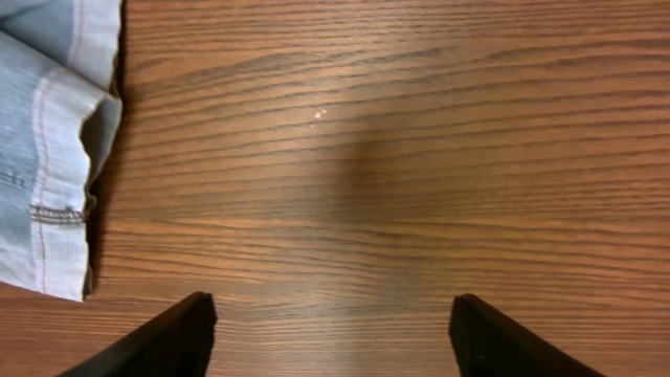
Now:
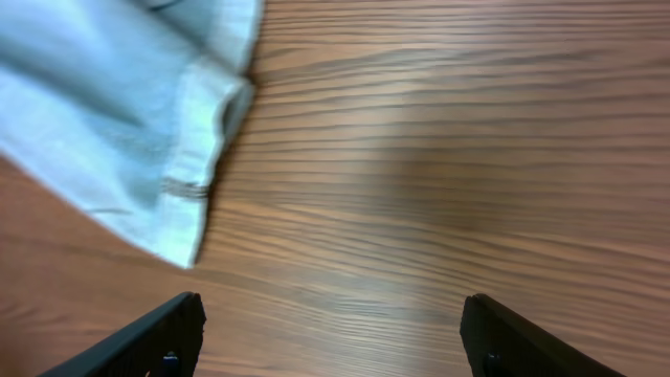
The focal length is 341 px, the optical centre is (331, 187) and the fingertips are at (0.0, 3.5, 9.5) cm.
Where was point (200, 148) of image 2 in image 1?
[68, 170]
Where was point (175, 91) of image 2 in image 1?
[29, 110]
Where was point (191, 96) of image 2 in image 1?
[48, 115]
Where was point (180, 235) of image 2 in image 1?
[65, 266]
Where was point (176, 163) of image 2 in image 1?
[44, 189]
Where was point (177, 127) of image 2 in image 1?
[38, 149]
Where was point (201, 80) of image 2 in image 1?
[57, 96]
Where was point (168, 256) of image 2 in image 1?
[53, 290]
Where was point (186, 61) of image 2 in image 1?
[37, 76]
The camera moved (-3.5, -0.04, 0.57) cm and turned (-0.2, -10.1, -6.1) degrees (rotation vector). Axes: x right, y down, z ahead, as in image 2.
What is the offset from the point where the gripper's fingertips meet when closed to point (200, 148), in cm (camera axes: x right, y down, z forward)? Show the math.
In image 1: (68, 170)
Lens distortion: small
Without the rotation = (68, 170) rotated by (0.2, 10.1, 6.1) degrees = (156, 149)
Parallax in x = 156 − 200 = -44 px
Pixels from centre = 156 − 331 = -175 px
Depth = (focal length × move right − pixels from centre × move ahead) ÷ parallax = (341 × (-3.5) − (-175) × 0.57) ÷ (-44) = (-1193.5 − (-99.75)) ÷ (-44) = -1093.75 ÷ (-44) = 24.9 cm
Right of the camera = (x − centre x) × depth ÷ focal length = (200 − 331) × 24.9 ÷ 341 = -9.6 cm
Down from the camera = (y − centre y) × depth ÷ focal length = (148 − 187) × 24.9 ÷ 341 = -2.8 cm
From the fingertips = (right, down, depth) − fingertips = (-9.6, -2.8, 24.9) − (0.0, 3.5, 9.5) = (-9.6, -6.3, 15.4) cm
Is that point where the fingertips would close? no
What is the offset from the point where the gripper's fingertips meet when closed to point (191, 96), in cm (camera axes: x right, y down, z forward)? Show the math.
In image 1: (48, 115)
Lens distortion: small
Without the rotation = (48, 115) rotated by (0.2, 10.1, 6.1) degrees = (145, 99)
Parallax in x = 145 − 191 = -46 px
Pixels from centre = 145 − 331 = -186 px
Depth = (focal length × move right − pixels from centre × move ahead) ÷ parallax = (341 × (-3.5) − (-186) × 0.57) ÷ (-46) = (-1193.5 − (-106.02)) ÷ (-46) = -1087.48 ÷ (-46) = 23.6 cm
Right of the camera ≈ -9.8 cm
Down from the camera ≈ -6.3 cm
From the fingertips = (right, down, depth) − fingertips = (-9.8, -6.3, 23.6) − (0.0, 3.5, 9.5) = (-9.8, -9.8, 14.1) cm
Is that point where the fingertips would close? no
